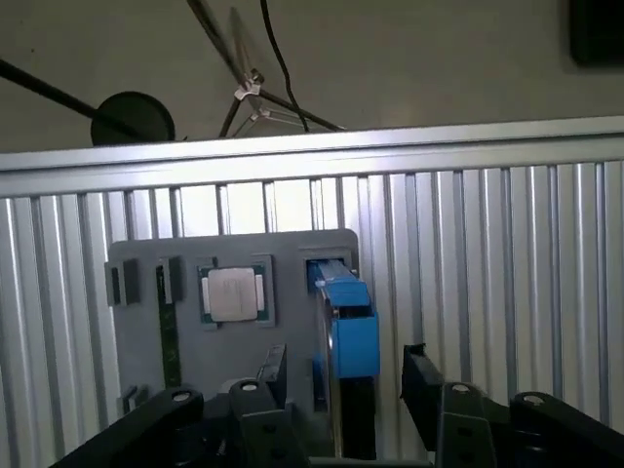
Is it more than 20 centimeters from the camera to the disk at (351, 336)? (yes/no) no
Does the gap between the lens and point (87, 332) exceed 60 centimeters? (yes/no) no
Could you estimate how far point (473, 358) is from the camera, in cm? 32.7
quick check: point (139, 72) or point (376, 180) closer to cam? point (376, 180)
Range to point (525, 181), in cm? 32.5
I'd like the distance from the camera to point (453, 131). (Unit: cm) 32.3
